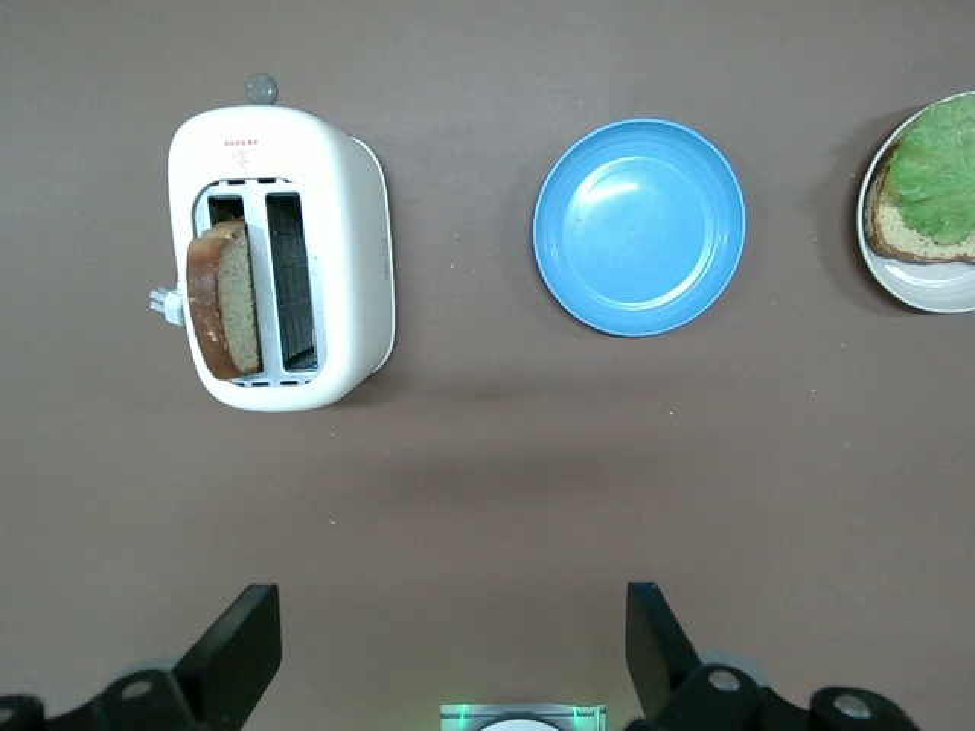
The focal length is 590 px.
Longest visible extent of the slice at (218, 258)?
10.1 cm
